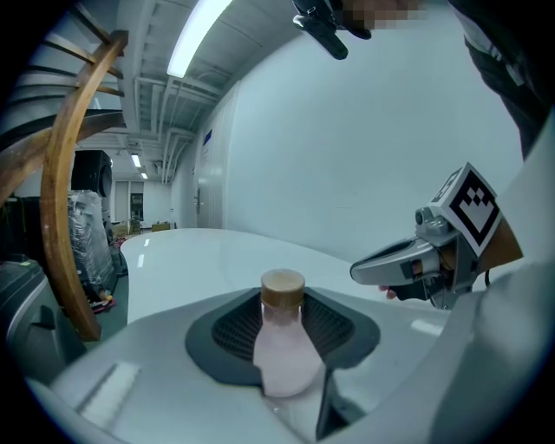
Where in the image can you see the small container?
(284, 339)

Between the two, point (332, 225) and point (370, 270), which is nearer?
point (370, 270)

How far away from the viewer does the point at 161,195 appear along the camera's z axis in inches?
128.98

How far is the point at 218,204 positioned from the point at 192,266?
0.880 metres

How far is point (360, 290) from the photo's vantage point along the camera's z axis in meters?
0.227

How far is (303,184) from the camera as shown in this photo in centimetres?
50.3

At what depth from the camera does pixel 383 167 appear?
311 mm

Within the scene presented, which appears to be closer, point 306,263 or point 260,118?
point 306,263

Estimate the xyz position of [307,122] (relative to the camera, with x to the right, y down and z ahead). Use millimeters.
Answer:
(119, -424, 466)

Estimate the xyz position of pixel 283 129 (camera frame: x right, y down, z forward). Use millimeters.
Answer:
(20, -454, 555)

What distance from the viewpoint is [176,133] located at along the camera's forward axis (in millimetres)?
1648

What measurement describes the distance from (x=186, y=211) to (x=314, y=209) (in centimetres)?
254.8

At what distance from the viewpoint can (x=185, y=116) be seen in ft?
4.887

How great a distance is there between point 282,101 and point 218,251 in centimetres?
77.7

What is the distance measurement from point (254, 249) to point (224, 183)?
2.315ft

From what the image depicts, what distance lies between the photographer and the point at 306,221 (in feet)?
1.656

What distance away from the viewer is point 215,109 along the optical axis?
3.854ft

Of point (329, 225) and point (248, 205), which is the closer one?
point (329, 225)
